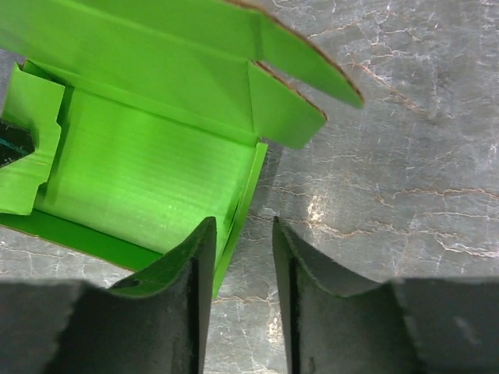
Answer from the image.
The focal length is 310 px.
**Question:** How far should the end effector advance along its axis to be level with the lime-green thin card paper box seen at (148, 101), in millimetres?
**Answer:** 54mm

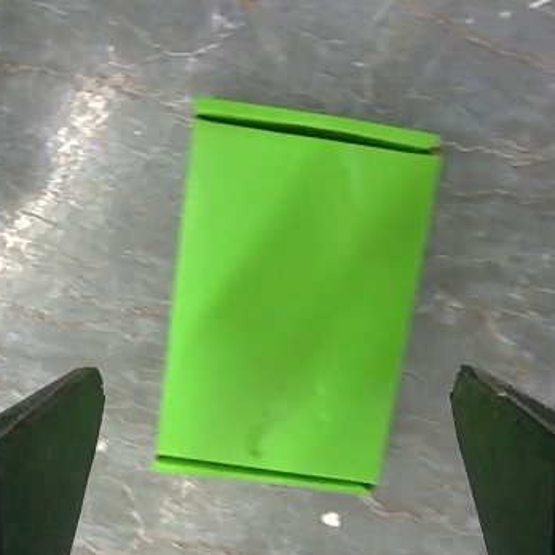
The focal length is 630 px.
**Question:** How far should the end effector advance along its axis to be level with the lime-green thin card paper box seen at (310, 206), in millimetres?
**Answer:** 73mm

